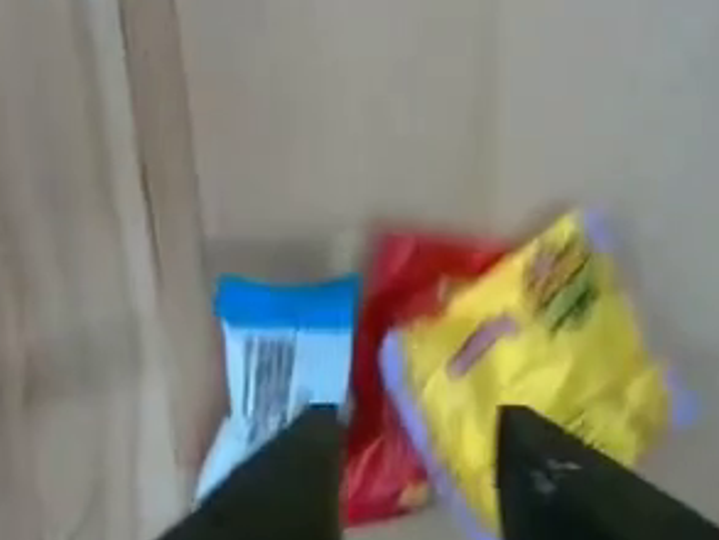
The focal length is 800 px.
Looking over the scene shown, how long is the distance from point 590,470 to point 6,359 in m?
0.145

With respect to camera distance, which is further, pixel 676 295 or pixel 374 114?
pixel 676 295

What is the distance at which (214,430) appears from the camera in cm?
20.3

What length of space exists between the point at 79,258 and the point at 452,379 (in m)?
0.094

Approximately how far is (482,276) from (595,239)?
0.036m

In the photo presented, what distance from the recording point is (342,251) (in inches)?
7.89

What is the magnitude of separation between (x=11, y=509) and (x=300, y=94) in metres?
0.124

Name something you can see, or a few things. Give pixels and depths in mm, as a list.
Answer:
- red packet (376,435): 210 mm
- yellow packet (558,364): 210 mm
- blue bar (276,364): 182 mm

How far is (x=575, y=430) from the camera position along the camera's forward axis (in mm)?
217

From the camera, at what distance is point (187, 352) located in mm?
195

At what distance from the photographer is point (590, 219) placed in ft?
0.720

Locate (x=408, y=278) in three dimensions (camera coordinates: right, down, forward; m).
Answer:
(0.012, 0.002, 0.202)

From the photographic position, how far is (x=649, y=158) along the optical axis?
0.721 ft

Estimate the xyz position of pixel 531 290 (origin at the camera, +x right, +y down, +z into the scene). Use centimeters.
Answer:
(4.4, 0.6, 20.4)

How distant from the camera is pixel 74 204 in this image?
0.178 metres

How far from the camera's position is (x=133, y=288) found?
187 mm

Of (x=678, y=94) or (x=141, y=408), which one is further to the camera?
(x=678, y=94)
